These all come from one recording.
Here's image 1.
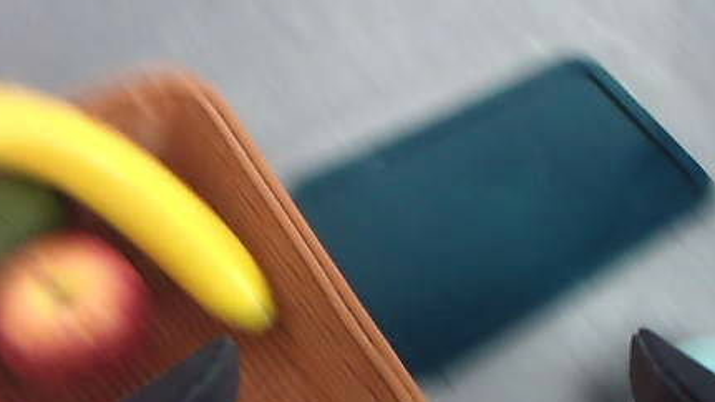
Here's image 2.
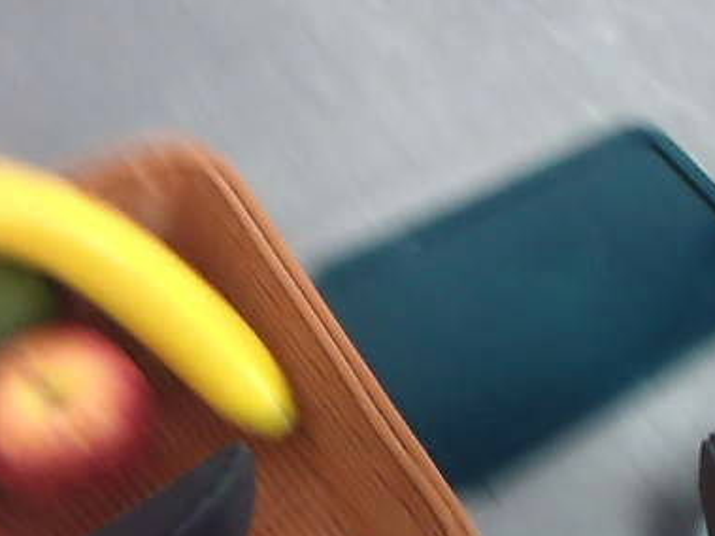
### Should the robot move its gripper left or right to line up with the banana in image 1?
left

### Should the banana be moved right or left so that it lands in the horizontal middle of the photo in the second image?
right

